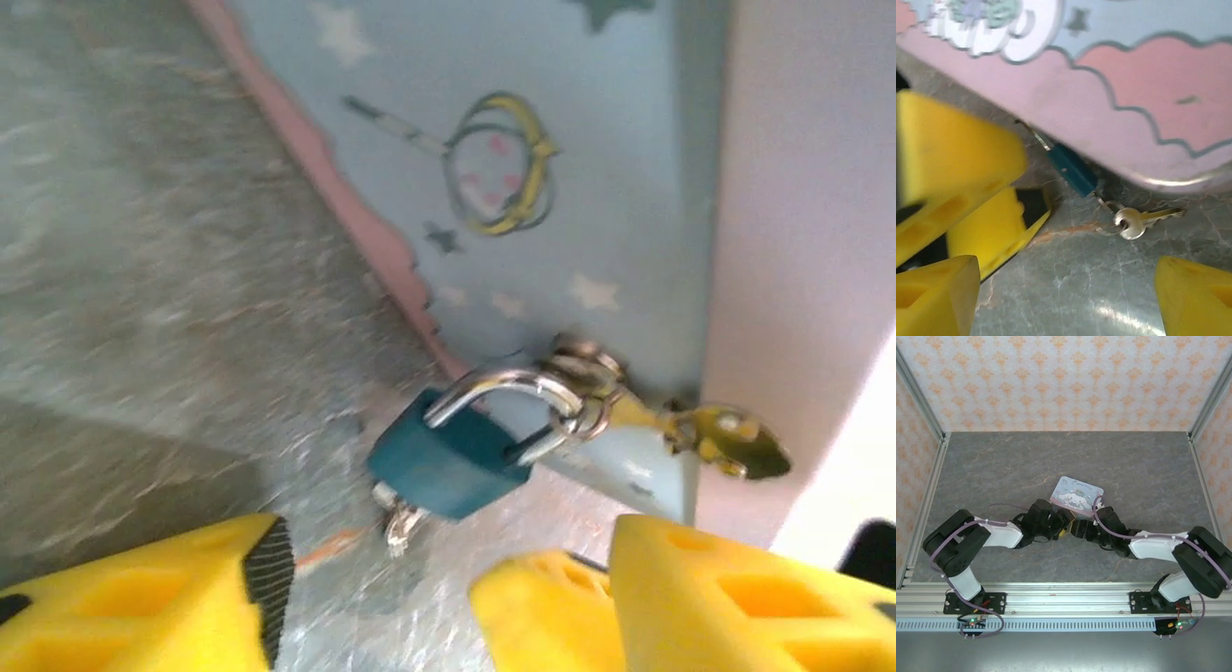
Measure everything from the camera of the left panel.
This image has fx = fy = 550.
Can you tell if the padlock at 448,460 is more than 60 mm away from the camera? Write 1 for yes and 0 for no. 1
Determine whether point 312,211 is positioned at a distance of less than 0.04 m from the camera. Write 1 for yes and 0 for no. 0
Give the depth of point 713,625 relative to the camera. 6.0 cm
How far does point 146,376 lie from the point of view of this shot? 7.4 cm
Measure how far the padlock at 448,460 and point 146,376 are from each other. 5.1 cm
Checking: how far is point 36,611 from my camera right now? 6.2 cm
